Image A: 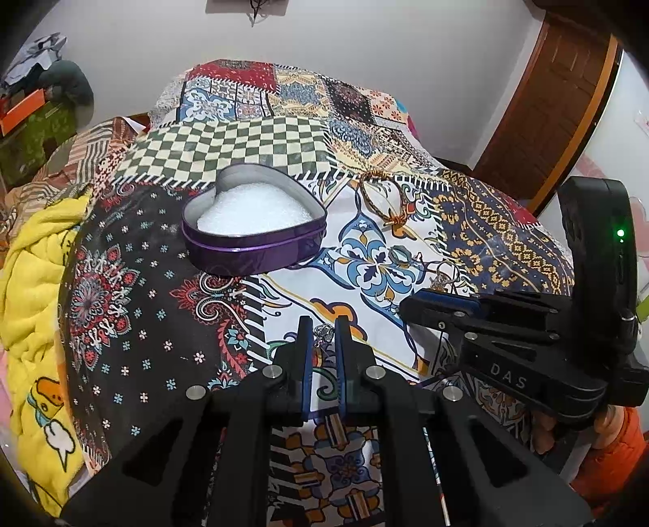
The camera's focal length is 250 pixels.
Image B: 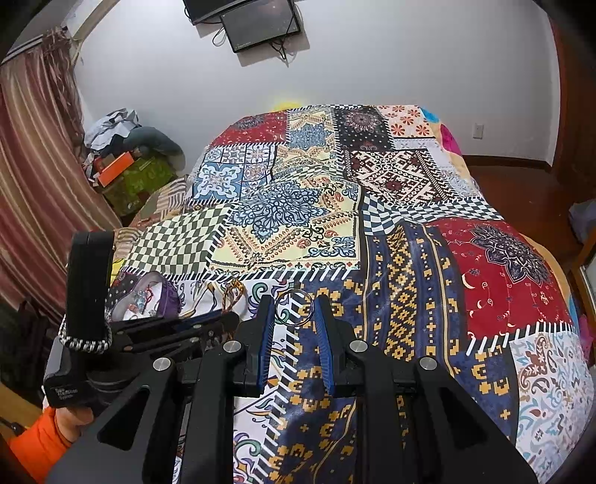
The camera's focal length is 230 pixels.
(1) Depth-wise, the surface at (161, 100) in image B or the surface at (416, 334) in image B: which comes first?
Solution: surface at (416, 334) in image B
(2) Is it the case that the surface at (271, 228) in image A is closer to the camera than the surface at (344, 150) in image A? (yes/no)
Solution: Yes
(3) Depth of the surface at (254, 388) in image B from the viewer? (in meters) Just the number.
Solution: 0.064
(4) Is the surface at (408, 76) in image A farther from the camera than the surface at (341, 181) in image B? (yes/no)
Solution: Yes
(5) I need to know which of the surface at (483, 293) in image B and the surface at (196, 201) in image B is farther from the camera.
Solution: surface at (196, 201) in image B
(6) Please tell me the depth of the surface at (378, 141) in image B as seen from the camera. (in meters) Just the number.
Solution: 0.515
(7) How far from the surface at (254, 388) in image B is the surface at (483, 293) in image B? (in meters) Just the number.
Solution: 0.172
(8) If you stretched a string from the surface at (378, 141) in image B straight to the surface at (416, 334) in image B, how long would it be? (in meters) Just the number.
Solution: 0.523
